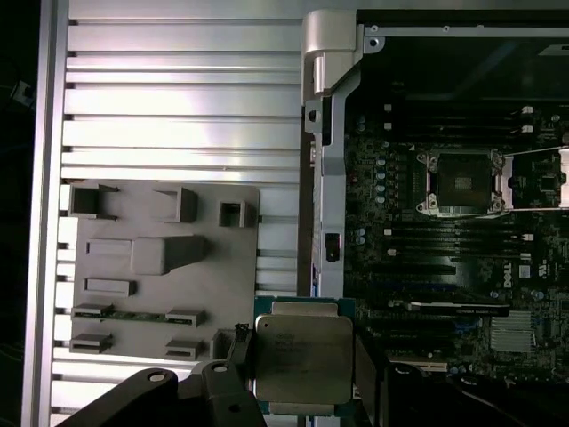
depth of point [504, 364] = 380mm
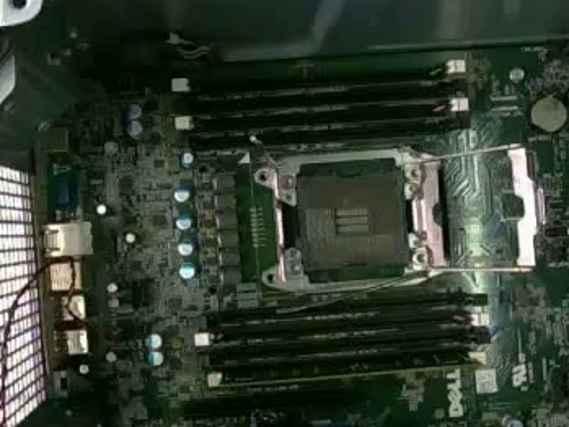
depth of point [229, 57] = 347mm
